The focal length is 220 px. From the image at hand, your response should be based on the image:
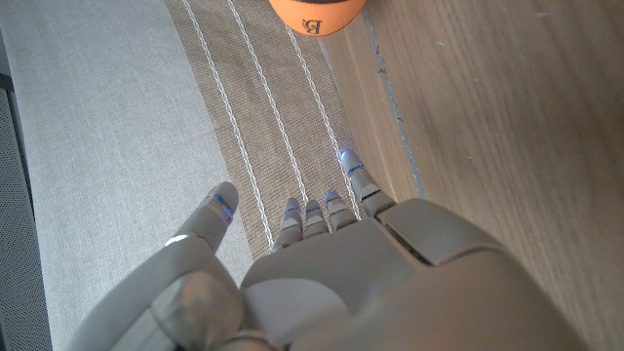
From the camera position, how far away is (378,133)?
13.10 inches

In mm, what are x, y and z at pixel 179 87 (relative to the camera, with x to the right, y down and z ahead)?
(-316, -213, 542)

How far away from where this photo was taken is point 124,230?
1.686ft

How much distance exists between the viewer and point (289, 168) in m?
0.506

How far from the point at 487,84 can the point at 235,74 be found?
52.9cm

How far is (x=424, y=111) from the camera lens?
0.202 metres

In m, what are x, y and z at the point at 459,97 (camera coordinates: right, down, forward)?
(0.108, -0.054, 0.155)

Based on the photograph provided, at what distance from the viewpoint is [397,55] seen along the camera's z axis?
0.723ft

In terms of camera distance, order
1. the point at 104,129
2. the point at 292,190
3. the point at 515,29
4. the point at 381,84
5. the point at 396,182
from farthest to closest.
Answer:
the point at 104,129, the point at 292,190, the point at 396,182, the point at 381,84, the point at 515,29

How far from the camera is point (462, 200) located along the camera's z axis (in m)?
0.183

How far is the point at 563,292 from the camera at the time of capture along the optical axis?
0.121 metres

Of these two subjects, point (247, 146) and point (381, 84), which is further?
point (247, 146)

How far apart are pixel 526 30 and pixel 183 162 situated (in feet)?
1.898

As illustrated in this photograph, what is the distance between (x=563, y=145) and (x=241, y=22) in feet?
2.089

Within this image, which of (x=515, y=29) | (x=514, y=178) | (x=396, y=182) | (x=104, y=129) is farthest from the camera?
(x=104, y=129)

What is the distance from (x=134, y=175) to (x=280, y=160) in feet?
1.171

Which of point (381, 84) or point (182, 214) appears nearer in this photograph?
point (381, 84)

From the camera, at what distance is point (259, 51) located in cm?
53.9

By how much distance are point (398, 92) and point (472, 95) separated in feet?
0.337

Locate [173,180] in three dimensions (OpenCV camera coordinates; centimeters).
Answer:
(-31.9, 0.1, 51.9)

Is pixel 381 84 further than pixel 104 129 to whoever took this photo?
No

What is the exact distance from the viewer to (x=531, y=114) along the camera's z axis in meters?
0.111

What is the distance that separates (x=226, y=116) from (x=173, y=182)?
19.3 centimetres
